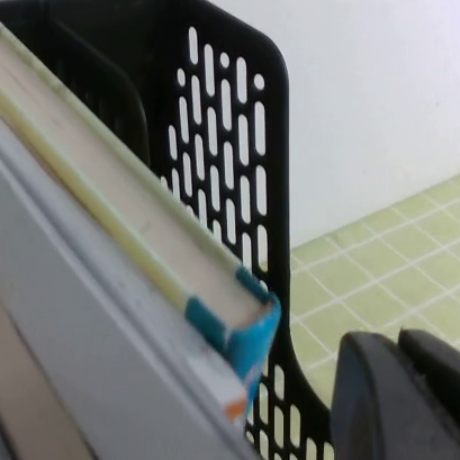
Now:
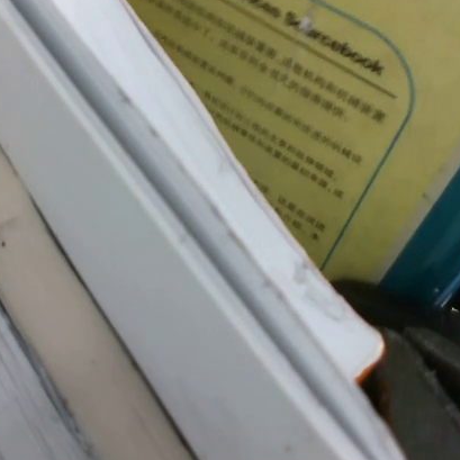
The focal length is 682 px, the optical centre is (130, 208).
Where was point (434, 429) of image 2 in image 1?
on the gripper
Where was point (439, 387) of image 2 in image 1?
on the gripper
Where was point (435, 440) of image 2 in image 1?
on the gripper
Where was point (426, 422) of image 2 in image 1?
on the gripper
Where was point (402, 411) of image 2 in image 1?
on the gripper
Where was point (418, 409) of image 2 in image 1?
on the gripper
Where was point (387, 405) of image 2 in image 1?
on the gripper
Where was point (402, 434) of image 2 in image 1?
on the gripper
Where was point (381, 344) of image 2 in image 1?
on the gripper
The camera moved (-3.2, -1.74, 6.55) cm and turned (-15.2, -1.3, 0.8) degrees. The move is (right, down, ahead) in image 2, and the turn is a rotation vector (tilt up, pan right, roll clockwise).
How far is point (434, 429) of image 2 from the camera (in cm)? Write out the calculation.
Match in image 1: it moves with the camera, so can't triangulate
Estimated depth ≈ 8.3 cm
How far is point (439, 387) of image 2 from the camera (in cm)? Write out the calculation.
Match in image 1: it moves with the camera, so can't triangulate
Estimated depth ≈ 9.2 cm
